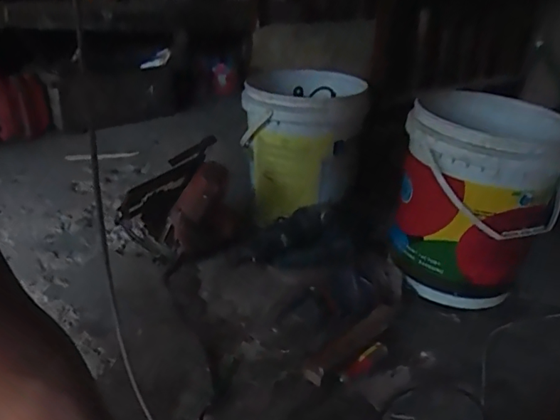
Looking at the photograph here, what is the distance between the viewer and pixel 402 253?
1.053 meters

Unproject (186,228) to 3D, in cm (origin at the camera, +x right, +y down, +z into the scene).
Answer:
(-20.5, 4.1, 113.2)

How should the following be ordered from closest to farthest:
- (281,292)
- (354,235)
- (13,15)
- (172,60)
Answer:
(281,292)
(354,235)
(13,15)
(172,60)

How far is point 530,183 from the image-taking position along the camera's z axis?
3.045 feet

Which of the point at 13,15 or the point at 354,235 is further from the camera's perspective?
the point at 13,15

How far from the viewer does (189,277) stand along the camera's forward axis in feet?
3.810

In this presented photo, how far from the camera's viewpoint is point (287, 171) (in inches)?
48.57

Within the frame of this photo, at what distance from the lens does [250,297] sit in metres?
1.070

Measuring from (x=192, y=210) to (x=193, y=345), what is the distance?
0.304 m

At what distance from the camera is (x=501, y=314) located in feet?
3.403

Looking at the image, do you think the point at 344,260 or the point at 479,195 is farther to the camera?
the point at 344,260

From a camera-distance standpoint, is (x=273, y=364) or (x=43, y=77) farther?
(x=43, y=77)

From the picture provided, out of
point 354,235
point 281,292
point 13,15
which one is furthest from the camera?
point 13,15

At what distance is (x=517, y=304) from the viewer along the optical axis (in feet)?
3.407

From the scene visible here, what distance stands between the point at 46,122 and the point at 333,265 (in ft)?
4.340

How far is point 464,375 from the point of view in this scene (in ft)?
2.908

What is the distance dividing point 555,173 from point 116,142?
1.427 meters

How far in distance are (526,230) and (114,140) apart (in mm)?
1409

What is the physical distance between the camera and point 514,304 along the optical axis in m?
1.036

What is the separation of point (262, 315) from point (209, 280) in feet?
0.602

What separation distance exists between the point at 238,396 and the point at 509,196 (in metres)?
0.593

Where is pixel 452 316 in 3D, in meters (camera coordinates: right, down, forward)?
(0.346, 0.214, 1.046)

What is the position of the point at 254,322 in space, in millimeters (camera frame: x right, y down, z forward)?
(-50, 219, 1012)
